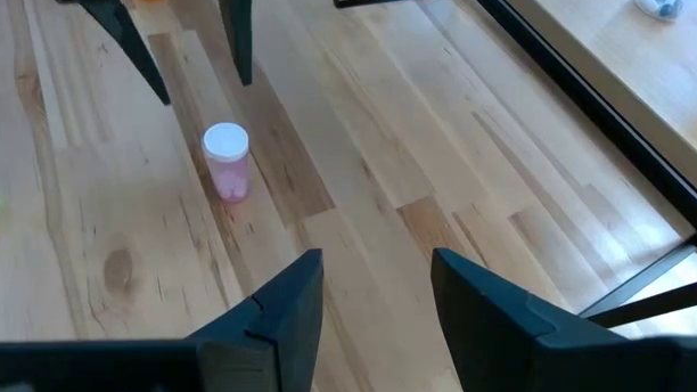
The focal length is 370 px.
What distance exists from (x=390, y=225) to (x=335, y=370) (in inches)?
4.52

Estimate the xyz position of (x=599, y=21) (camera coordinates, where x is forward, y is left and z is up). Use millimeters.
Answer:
(222, -152, 106)

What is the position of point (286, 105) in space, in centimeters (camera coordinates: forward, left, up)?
(33.5, 5.6, 8.2)

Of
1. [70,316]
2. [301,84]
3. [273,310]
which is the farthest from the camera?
[301,84]

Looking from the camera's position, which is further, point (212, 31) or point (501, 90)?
point (501, 90)

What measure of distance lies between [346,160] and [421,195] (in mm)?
71

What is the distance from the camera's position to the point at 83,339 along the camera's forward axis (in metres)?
0.213

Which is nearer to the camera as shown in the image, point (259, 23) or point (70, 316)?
point (70, 316)

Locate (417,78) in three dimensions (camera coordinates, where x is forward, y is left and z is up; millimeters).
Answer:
(390, -73, 124)

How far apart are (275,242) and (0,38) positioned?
0.969 ft

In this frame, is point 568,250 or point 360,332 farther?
point 568,250

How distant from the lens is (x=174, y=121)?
11.89 inches

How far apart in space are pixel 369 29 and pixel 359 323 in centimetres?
32.1

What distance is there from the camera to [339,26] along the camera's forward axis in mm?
408

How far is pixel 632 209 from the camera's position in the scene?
0.356 m

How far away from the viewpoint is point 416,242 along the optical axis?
0.290 m

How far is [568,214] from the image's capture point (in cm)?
33.5

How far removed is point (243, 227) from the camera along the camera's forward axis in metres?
0.268

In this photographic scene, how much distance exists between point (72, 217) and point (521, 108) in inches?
16.39

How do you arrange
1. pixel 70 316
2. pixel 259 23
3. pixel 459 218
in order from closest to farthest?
pixel 70 316, pixel 459 218, pixel 259 23

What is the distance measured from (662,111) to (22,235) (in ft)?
1.242

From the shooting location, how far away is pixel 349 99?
354 millimetres

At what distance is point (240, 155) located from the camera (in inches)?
8.99
